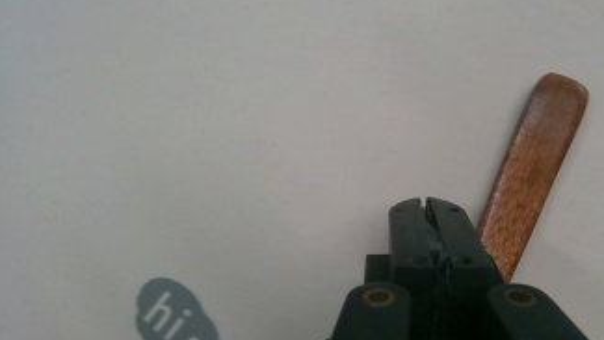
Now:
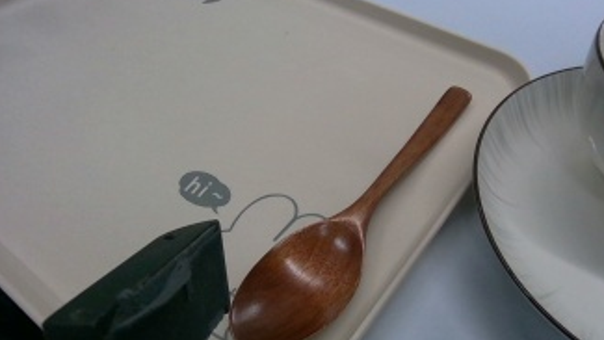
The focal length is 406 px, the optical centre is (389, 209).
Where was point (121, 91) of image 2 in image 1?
[63, 67]
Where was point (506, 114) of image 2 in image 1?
out of view
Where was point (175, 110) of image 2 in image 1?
[144, 122]
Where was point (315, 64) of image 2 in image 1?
[398, 31]
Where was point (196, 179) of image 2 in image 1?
[164, 298]
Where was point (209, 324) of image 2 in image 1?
on the gripper
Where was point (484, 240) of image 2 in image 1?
out of view
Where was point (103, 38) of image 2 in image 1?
out of view
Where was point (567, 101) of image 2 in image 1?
out of view
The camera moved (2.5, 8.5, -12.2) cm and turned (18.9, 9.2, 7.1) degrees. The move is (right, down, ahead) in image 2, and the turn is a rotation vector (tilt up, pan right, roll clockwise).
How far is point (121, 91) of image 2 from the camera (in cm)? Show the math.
In image 1: (63, 67)
Lens distortion: small
Corrected for the turn = (63, 67) rotated by (-18.9, -9.2, -7.1) degrees = (-50, 245)
Parallax in x = -50 - 121 = -171 px
Pixels from centre = -50 - 389 = -439 px
Depth = (focal length · move right - pixels from centre · move ahead) / parallax = (406 · 2.5 - (-439) · (-12.2)) / (-171) = (1015 - 5355.8) / (-171) = -4340.8 / (-171) = 25.4 cm
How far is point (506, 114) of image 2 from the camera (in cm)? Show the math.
In image 1: out of view, so can't triangulate
Depth by eye ≈ 20.6 cm
